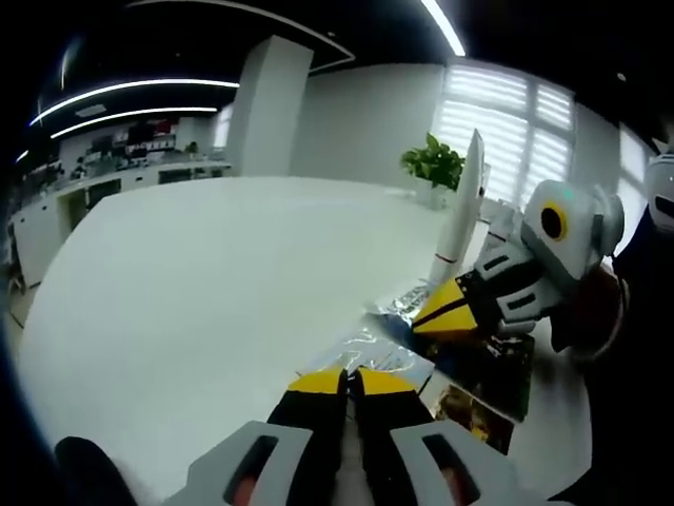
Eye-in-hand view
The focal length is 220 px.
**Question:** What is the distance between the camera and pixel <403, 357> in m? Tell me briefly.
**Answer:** Maybe 0.15 meters.

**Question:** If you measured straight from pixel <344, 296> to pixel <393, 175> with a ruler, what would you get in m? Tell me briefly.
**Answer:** I'd say 2.76 meters.

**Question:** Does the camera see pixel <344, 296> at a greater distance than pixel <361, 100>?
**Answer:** No.

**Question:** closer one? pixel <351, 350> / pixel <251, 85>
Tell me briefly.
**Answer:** Pixel <351, 350> is closest.

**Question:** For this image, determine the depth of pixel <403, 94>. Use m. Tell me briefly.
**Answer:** About 2.19 meters from the camera.

